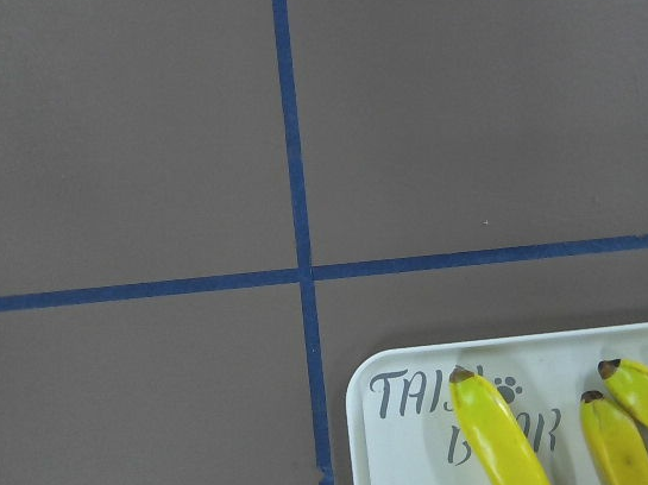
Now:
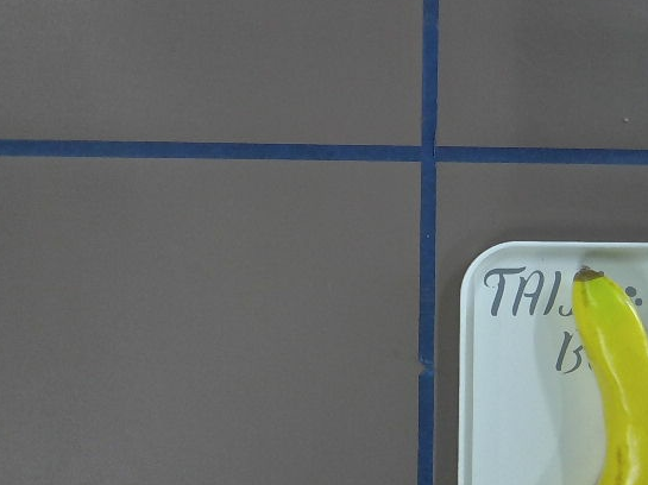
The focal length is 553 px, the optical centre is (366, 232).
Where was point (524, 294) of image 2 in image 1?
[409, 394]
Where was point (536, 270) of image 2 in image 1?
[418, 371]
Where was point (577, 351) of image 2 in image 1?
[465, 443]
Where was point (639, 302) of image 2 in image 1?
[519, 390]
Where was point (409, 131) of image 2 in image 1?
[286, 255]
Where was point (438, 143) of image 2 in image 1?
[313, 263]
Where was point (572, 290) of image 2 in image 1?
[450, 389]
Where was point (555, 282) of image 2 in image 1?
[437, 380]
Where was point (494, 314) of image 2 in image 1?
[383, 417]
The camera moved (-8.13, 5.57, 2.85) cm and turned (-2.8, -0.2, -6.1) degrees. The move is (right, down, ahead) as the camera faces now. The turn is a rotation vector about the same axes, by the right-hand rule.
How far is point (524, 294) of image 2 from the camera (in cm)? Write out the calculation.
In image 1: (409, 394)
Lens distortion: small
Without the rotation = (409, 394) rotated by (2.8, 0.2, 6.1) degrees = (395, 369)
Disparity in x = 395 - 524 = -129 px
Pixels from centre = 395 - 366 = 29 px
Depth = (focal length · move right - pixels from centre · move ahead) / disparity = (553 · (-8.13) - 29 · 2.85) / (-129) = (-4495.89 - 82.65) / (-129) = -4578.54 / (-129) = 35.5 cm
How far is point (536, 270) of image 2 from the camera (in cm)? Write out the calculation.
In image 1: (418, 371)
Lens distortion: small
Without the rotation = (418, 371) rotated by (2.8, 0.2, 6.1) degrees = (406, 347)
Disparity in x = 406 - 536 = -130 px
Pixels from centre = 406 - 366 = 40 px
Depth = (focal length · move right - pixels from centre · move ahead) / disparity = (553 · (-8.13) - 40 · 2.85) / (-130) = (-4495.89 - 114) / (-130) = -4609.89 / (-130) = 35.5 cm
